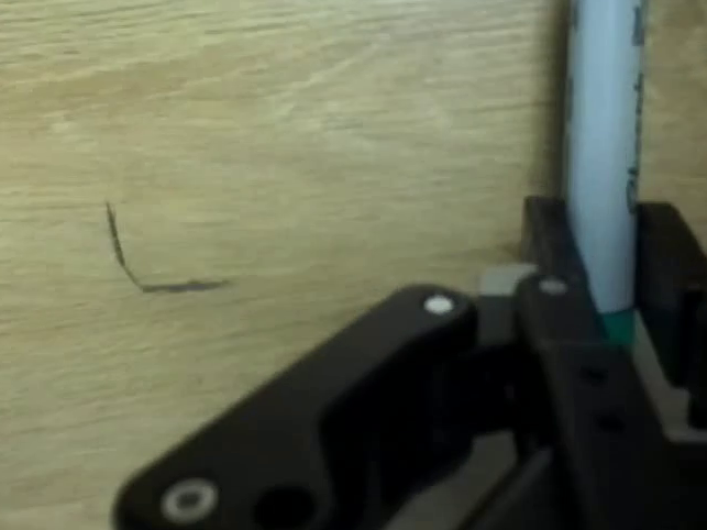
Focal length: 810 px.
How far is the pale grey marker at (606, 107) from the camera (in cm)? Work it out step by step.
Physical size ≈ 1.5 cm
Edge pixels: (567, 106), (641, 108)
Size in pixels = √((641 - 567)² + (108 - 106)²) = 74 px
Depth = focal length · physical size / size in pixels = 810 · 1.5 / 74 = 16.4 cm
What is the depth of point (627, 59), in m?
0.16
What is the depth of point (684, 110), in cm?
21.8
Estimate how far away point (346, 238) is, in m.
0.23
